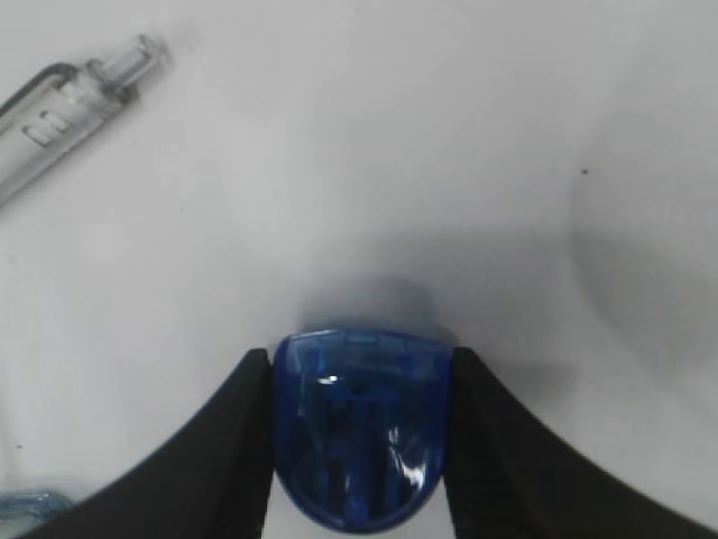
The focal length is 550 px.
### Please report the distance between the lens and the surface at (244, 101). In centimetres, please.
11.7

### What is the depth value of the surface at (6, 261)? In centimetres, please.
12.9

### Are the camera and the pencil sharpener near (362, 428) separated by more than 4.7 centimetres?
yes

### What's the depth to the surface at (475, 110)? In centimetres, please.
11.3

